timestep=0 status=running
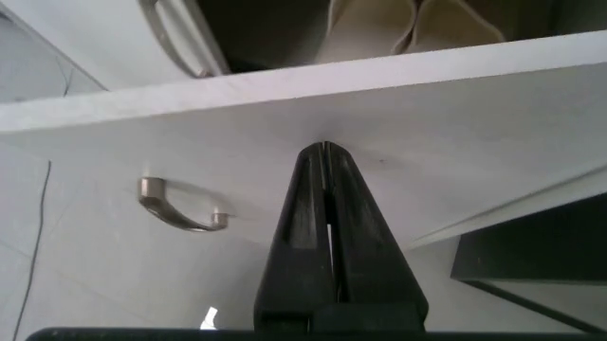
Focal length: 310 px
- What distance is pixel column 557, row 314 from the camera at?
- around 84.5 cm
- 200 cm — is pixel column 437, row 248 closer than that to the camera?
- yep
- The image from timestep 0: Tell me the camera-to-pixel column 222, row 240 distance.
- around 99.6 cm
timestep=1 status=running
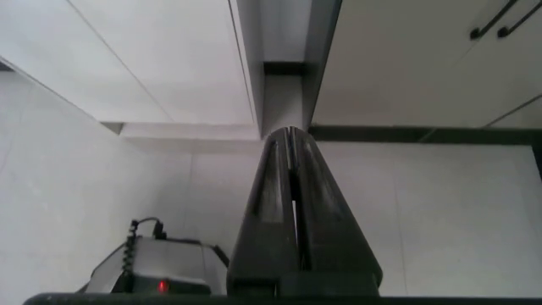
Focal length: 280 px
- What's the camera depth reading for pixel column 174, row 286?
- around 94.5 cm
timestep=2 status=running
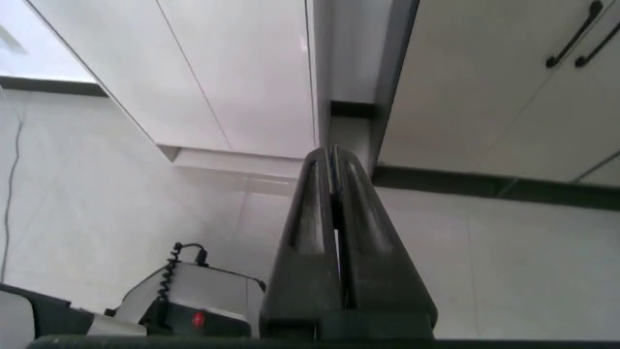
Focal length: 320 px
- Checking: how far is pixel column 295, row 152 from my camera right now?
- around 132.8 cm
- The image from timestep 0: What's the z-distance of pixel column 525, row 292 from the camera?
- around 85.7 cm
